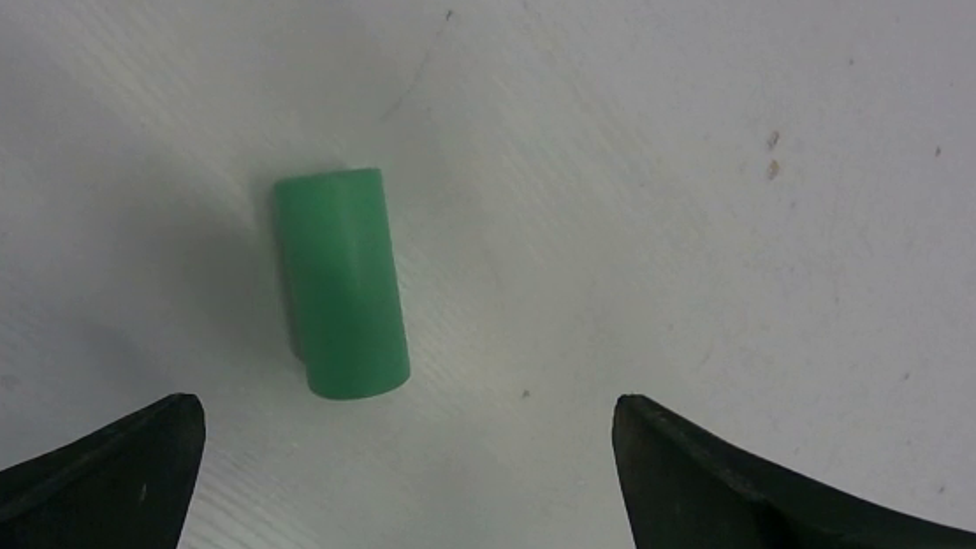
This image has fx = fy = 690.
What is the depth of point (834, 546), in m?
0.066
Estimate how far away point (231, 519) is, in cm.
20.1
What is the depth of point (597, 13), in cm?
21.8
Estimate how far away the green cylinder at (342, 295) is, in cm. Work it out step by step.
Physical size ~ 5.9 cm
Edge pixels: (325, 175), (358, 398)
Apparent size = sqrt((358 - 325)**2 + (398 - 175)**2) = 225 px
Depth = focal length * physical size / apparent size = 690 * 5.9 / 225 = 18.1 cm
